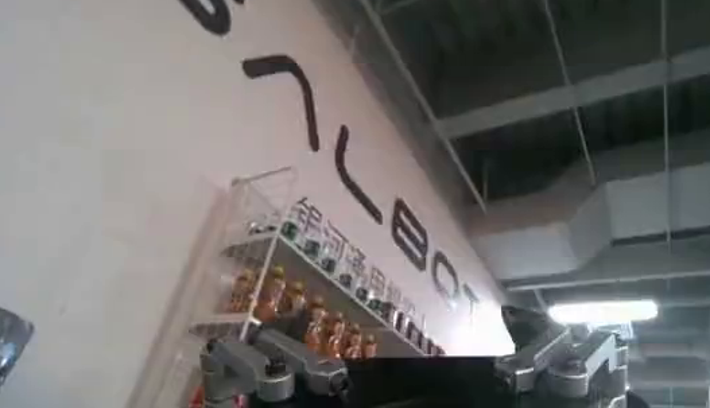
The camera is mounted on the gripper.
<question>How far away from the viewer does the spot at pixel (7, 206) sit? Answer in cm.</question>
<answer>about 101.9 centimeters</answer>
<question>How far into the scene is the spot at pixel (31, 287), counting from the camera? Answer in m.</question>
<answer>about 1.033 meters</answer>
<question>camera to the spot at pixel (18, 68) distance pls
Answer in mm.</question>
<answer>about 1091 millimeters</answer>
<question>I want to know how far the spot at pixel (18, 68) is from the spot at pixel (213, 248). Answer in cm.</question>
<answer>about 67.6 centimeters</answer>
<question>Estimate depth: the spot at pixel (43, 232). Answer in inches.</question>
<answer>about 42.2 inches</answer>
